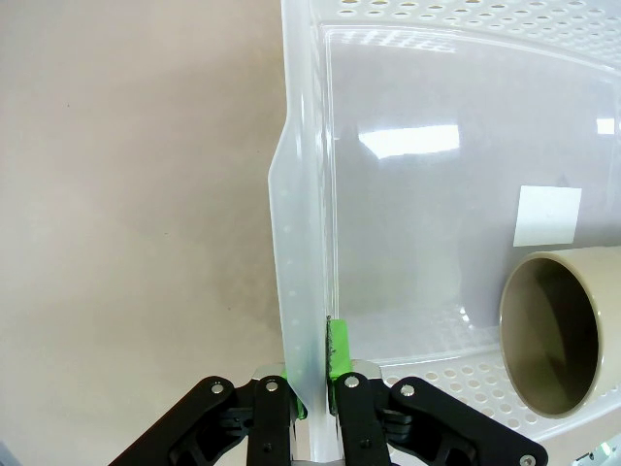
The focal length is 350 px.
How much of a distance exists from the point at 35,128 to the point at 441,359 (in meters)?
0.27

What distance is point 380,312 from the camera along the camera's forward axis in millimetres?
182

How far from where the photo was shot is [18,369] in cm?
20.5

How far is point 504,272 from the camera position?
175 millimetres

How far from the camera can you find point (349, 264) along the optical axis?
17.3cm

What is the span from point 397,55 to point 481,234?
9.7 centimetres

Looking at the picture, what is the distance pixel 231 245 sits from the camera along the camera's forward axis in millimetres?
171

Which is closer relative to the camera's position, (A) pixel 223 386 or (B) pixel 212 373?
(A) pixel 223 386

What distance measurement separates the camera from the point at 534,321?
0.17m

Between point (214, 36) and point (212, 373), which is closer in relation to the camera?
point (214, 36)

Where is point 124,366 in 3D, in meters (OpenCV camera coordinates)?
(-0.122, 0.084, 0.199)

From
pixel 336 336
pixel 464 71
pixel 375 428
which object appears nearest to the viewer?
pixel 375 428

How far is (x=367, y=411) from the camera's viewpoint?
87 mm

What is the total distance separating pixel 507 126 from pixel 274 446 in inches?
6.51

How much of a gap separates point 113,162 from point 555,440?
17.02 inches

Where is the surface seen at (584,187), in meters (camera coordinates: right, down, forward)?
(0.159, -0.029, 0.158)

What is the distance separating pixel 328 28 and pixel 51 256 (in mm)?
196

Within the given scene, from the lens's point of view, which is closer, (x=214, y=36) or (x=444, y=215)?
(x=214, y=36)

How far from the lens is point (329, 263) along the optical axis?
0.17 m

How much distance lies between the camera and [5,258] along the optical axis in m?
0.17

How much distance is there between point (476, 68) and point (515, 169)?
0.05m

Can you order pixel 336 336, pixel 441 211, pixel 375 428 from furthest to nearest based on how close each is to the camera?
pixel 441 211, pixel 336 336, pixel 375 428

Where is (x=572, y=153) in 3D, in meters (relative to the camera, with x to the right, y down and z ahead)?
(0.145, -0.046, 0.151)
